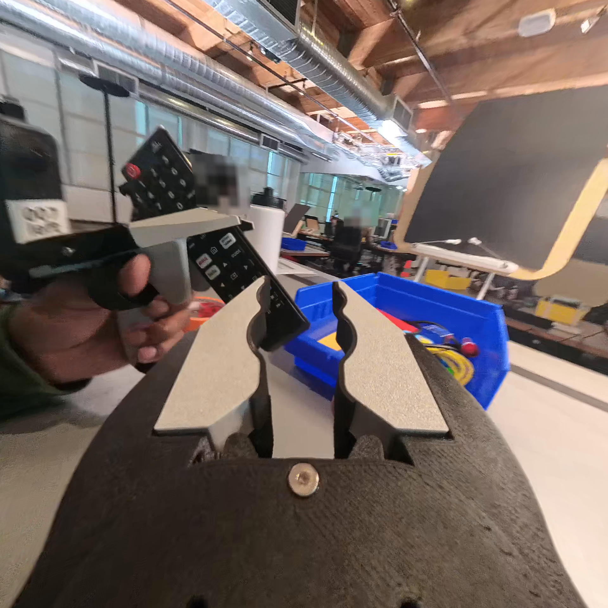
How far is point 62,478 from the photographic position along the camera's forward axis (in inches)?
6.55

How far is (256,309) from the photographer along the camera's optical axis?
10.6 centimetres

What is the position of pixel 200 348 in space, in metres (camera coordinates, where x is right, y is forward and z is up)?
(-0.035, 0.086, -0.015)

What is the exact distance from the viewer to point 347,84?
3.17m

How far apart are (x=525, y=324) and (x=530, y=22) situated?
2957mm

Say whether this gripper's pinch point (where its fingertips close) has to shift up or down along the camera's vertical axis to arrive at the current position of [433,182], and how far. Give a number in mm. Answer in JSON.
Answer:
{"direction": "up", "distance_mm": 287}

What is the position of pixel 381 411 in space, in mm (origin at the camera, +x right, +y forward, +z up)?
(21, 67, -28)

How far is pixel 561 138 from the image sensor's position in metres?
0.50

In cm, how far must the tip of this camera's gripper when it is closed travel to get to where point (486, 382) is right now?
19.9

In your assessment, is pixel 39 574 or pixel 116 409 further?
pixel 116 409

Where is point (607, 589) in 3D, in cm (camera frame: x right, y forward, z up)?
(19.3, 16.2, -18.1)

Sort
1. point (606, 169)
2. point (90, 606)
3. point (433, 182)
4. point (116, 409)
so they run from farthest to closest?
point (433, 182), point (606, 169), point (116, 409), point (90, 606)

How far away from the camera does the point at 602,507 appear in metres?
0.22

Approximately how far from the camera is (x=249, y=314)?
103mm

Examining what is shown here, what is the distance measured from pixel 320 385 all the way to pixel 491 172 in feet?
1.98

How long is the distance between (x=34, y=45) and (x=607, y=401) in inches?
294.65

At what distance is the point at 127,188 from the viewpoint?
0.566ft

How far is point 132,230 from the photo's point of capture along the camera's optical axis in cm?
15.3

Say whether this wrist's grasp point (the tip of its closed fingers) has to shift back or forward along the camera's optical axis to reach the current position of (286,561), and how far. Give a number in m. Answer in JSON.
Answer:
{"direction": "back", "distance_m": 0.112}

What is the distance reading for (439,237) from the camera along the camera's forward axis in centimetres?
60.2

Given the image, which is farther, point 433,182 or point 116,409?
point 433,182

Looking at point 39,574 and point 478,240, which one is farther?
point 478,240

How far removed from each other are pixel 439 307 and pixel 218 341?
1.525 ft

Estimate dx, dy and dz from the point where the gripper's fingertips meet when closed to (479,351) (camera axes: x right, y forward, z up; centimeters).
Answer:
(23.7, 18.9, -7.8)

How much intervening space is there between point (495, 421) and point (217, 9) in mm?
3476

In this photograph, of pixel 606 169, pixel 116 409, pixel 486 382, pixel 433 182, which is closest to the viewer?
pixel 116 409

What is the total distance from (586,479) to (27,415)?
0.50 m
